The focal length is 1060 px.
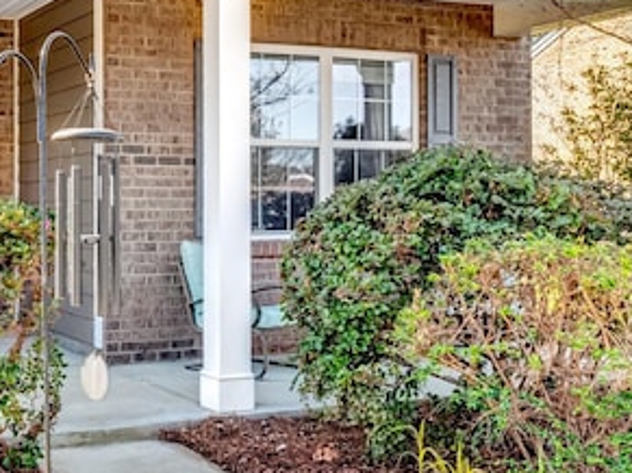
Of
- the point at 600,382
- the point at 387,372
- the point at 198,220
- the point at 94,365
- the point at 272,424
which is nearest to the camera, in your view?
the point at 94,365

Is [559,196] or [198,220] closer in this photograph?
[559,196]

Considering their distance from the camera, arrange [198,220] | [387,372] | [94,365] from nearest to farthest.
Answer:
[94,365], [387,372], [198,220]

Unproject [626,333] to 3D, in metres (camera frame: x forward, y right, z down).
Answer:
(4.22, 1.18, 0.37)

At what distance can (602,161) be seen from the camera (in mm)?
14847

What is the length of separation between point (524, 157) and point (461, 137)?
0.71 m

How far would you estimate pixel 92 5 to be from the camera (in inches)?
294

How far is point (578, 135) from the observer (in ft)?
49.7

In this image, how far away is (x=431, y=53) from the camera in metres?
8.94

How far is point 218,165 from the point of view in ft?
20.0

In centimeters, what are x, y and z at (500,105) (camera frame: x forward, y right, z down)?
(934, 158, -114)

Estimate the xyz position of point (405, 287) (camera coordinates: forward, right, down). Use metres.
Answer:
(4.91, 0.40, 0.23)

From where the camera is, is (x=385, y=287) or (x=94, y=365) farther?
(x=385, y=287)

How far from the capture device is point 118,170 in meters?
7.26

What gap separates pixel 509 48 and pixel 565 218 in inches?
176

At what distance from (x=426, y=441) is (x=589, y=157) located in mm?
10545

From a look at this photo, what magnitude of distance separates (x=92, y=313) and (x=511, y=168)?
3613 mm

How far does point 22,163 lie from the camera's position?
8652 mm

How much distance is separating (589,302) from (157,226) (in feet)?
13.3

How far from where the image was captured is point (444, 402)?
5.51 metres

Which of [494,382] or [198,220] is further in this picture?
[198,220]

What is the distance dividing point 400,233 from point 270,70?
365 cm

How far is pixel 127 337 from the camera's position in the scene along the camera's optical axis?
752 centimetres
